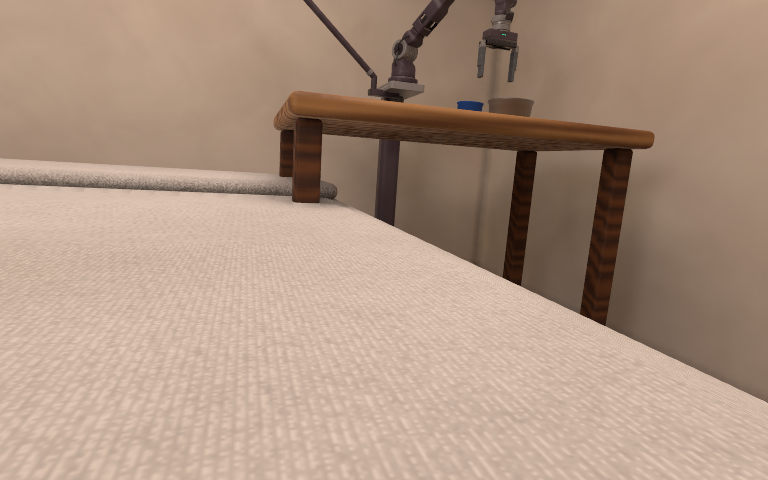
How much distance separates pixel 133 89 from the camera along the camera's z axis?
1879 millimetres

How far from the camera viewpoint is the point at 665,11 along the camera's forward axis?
1.401 meters

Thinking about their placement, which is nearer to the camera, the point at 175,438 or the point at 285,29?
the point at 175,438

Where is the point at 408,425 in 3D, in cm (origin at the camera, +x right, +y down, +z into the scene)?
(0.9, 6.9, 16.1)

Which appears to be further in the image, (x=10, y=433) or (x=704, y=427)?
(x=704, y=427)

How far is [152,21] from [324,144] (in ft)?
2.909

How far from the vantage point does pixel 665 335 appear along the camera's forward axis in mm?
1388

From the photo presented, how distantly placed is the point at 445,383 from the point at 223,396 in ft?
0.309

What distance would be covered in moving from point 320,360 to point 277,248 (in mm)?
274

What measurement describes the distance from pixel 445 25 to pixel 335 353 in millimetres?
2354

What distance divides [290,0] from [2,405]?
2.200m

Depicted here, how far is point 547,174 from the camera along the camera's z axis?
6.369ft

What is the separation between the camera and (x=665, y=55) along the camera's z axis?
1.399 metres

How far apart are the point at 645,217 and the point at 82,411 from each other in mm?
1645

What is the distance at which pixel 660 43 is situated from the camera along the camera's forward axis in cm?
141.7

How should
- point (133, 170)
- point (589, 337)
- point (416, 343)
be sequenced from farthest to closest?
point (133, 170) > point (589, 337) > point (416, 343)

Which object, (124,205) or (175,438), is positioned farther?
(124,205)

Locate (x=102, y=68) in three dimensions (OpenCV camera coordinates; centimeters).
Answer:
(-119.0, -72.5, 183.3)

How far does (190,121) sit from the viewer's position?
6.453ft

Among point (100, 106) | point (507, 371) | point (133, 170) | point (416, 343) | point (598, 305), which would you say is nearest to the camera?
point (507, 371)

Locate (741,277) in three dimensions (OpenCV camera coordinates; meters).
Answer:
(0.971, 0.102, 1.177)

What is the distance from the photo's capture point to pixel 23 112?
1779mm

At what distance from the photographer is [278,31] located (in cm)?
200.8
